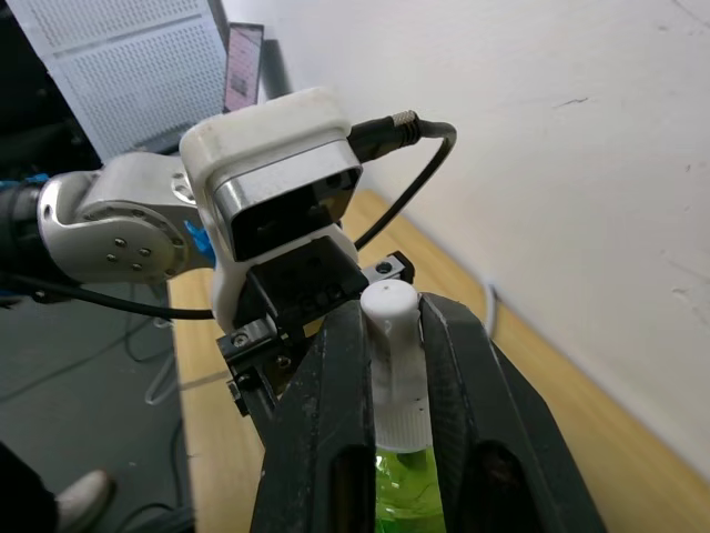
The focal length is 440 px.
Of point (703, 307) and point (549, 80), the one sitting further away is point (549, 80).
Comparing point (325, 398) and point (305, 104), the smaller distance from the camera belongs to point (325, 398).
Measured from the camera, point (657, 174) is 218 mm away.
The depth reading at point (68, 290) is 225 mm.
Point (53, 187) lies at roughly 214 mm from the camera.
